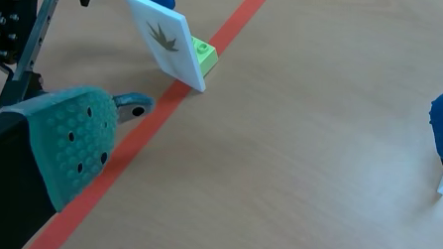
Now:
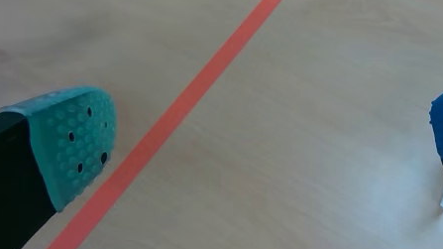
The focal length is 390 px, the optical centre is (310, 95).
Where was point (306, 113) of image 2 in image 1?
[304, 99]
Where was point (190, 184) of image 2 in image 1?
[186, 169]
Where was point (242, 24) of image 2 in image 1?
[239, 8]
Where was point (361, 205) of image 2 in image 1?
[358, 191]
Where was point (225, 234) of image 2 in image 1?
[221, 219]
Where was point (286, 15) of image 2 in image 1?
out of view
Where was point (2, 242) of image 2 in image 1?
on the gripper
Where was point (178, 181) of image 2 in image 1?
[174, 166]
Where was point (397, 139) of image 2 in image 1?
[395, 125]
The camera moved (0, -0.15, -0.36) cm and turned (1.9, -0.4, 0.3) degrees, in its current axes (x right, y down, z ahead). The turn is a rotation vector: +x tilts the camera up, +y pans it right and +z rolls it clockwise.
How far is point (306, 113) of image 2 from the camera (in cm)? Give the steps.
Same point in image 1: (304, 99)
Lens distortion: small
Corrected for the turn = (304, 99) rotated by (-1.9, 0.4, -0.3) degrees = (307, 112)
Disparity in x = 307 - 306 = 1 px, too small to triangulate
Depth ~ 36.6 cm
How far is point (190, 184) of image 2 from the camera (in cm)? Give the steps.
Same point in image 1: (186, 169)
Lens distortion: small
Corrected for the turn = (186, 169) rotated by (-1.9, 0.4, -0.3) degrees = (189, 183)
Disparity in x = 189 - 190 = -1 px, too small to triangulate
Depth ~ 33.0 cm
